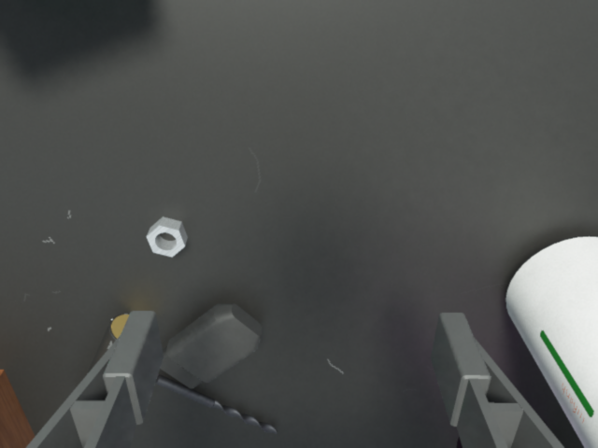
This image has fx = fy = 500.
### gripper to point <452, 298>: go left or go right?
right

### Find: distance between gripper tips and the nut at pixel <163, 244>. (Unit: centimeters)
roughly 9.2cm

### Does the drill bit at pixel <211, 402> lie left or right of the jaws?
left

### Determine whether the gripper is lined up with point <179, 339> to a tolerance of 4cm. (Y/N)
N

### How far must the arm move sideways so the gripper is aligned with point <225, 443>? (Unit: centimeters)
3.9cm left

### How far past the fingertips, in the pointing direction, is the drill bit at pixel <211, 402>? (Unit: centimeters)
roughly 7.4cm

